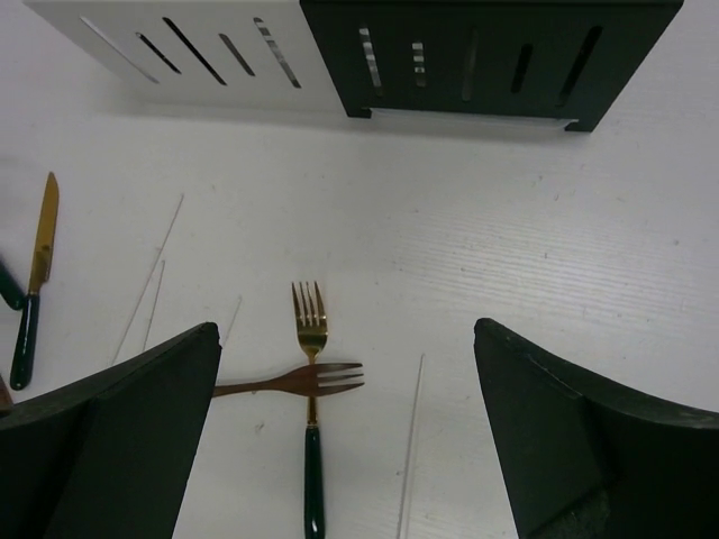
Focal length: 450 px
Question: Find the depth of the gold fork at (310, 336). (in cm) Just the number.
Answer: 34.2

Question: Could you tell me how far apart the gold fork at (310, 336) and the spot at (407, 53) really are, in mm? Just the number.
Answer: 208

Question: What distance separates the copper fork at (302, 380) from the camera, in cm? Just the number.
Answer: 33.5

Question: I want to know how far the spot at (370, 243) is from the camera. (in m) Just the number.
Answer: 0.346

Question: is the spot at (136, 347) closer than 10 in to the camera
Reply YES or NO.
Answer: NO

